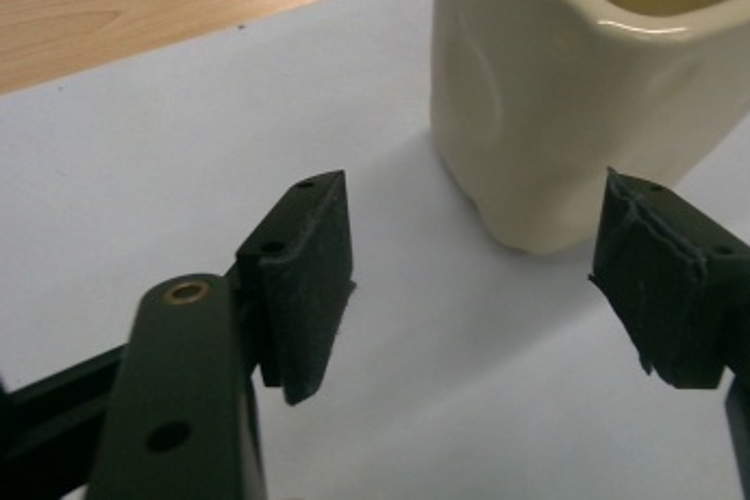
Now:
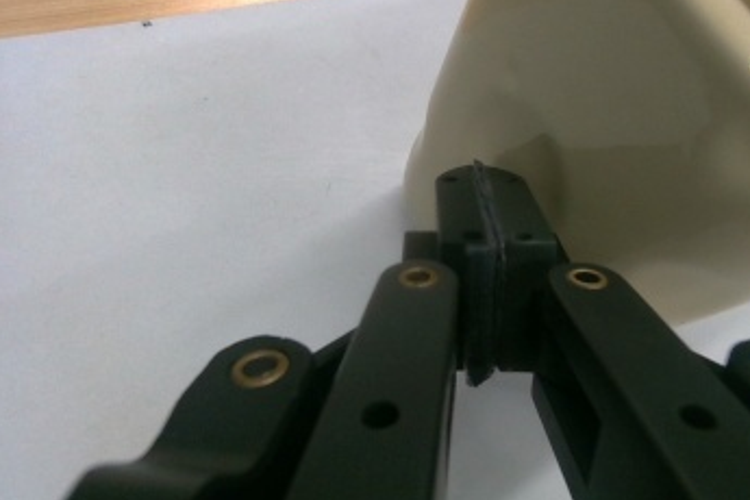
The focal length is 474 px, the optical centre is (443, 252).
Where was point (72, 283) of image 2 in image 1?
[208, 205]
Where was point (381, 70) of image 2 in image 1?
[416, 38]
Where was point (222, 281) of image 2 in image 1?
hidden
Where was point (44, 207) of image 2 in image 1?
[187, 158]
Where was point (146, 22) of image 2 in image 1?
[241, 25]
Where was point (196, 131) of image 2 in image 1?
[281, 98]
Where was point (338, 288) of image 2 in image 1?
[388, 200]
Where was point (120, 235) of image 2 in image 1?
[235, 173]
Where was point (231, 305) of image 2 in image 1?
hidden
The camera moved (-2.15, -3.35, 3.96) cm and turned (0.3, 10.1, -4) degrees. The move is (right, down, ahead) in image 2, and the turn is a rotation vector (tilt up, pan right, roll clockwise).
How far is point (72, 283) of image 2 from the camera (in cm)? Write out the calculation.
Match in image 1: (208, 205)
Lens distortion: small
With the camera's turn undone = (208, 205) rotated by (-0.3, -10.1, 4) degrees = (97, 181)
Parallax in y = 181 − 283 = -102 px
Pixels from centre = 181 − 252 = -71 px
Depth = (focal length × move down − pixels from centre × move ahead) / parallax = (474 × (-3.35) − (-71) × 3.96) / (-102) = (-1587.9 − (-281.16)) / (-102) = -1306.74 / (-102) = 12.8 cm
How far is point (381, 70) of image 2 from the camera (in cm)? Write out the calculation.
Match in image 1: (416, 38)
Lens distortion: small
With the camera's turn undone = (416, 38) rotated by (-0.3, -10.1, 4) degrees = (346, 32)
Parallax in y = 32 − 70 = -38 px
Pixels from centre = 32 − 252 = -220 px
Depth = (focal length × move down − pixels from centre × move ahead) / parallax = (474 × (-3.35) − (-220) × 3.96) / (-38) = (-1587.9 − (-871.2)) / (-38) = -716.7 / (-38) = 18.9 cm
